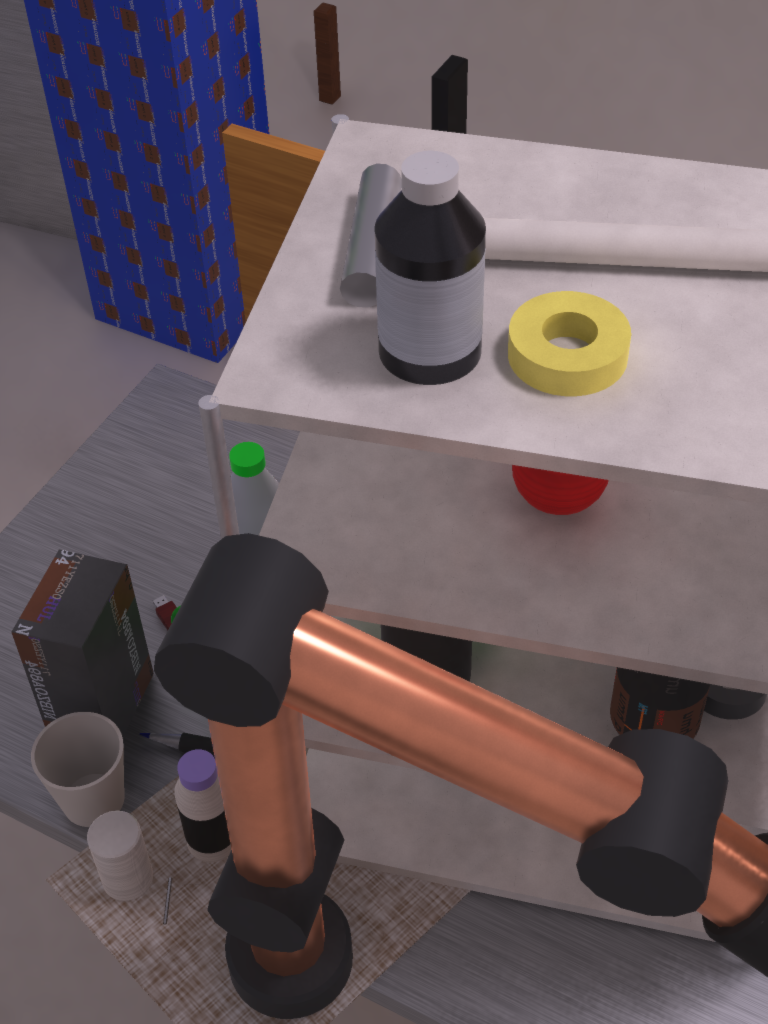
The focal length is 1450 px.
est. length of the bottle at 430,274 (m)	0.133
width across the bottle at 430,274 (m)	0.058
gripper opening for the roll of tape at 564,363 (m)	0.068
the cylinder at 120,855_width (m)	0.040
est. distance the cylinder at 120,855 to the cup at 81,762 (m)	0.142
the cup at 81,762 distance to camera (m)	1.245
